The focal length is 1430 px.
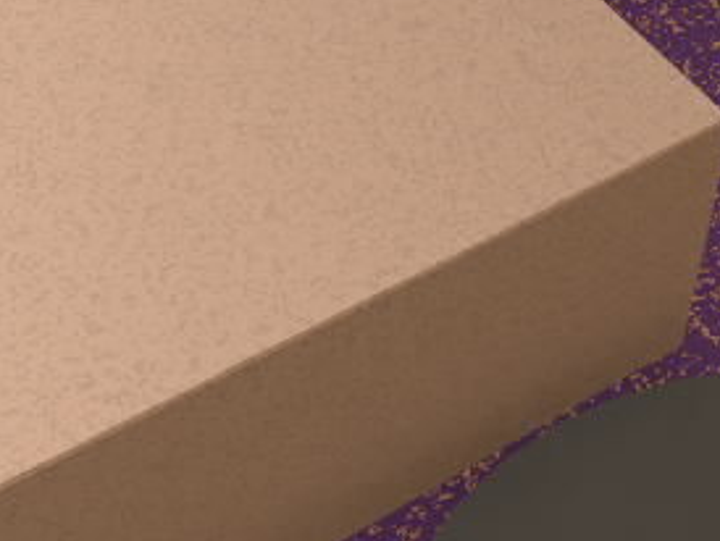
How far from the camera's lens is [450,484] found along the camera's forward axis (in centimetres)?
37.7

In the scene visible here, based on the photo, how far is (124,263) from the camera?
310mm

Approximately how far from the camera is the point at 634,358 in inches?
15.35

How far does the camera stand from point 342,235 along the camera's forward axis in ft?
1.02

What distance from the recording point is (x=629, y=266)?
35.2cm

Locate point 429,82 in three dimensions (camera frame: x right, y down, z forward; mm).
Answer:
(17, -45, 341)

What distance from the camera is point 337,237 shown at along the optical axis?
1.023 feet

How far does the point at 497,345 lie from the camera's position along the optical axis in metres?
0.34

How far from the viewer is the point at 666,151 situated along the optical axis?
1.066 ft

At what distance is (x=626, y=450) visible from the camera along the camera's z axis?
36.1cm
